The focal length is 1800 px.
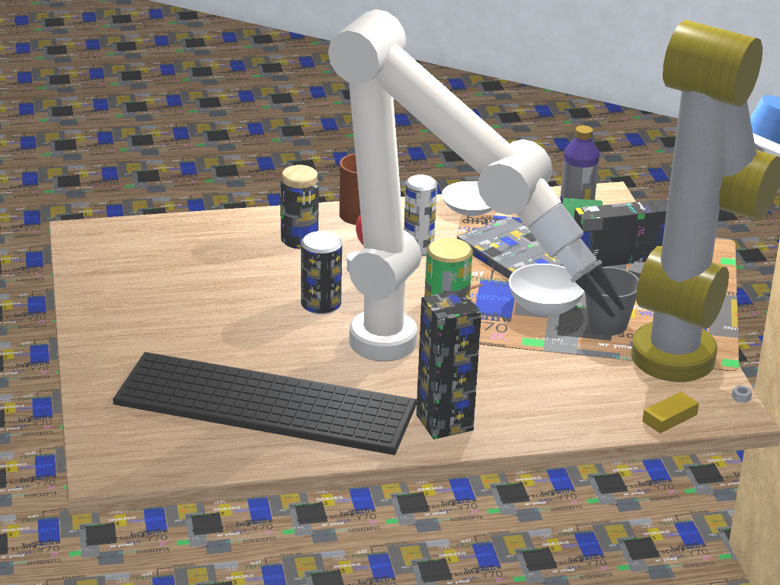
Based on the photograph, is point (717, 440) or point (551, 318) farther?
point (551, 318)

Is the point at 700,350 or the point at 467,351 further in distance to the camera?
the point at 700,350

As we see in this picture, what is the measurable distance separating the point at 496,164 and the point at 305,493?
1571 mm

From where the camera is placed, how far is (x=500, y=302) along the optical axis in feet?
9.694

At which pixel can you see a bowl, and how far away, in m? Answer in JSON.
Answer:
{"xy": [545, 289], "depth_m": 2.976}

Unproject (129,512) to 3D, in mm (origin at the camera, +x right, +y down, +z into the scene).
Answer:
(-567, 478, 3909)

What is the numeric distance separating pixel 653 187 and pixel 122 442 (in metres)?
2.922

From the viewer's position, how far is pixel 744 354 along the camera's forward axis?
4.503 m

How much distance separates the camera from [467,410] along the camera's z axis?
8.618 feet

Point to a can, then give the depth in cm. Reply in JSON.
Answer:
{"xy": [448, 266], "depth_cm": 285.6}

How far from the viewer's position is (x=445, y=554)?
382.2cm

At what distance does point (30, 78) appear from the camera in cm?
572.4

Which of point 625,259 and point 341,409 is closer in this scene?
point 341,409

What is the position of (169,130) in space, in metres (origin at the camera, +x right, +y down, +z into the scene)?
(-0.668, -0.490, 5.448)

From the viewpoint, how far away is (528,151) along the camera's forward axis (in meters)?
2.616

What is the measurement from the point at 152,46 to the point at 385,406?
3518 mm

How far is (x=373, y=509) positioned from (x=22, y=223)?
1553 mm

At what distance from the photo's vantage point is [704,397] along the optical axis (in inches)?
107.94

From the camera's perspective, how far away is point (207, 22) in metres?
6.138
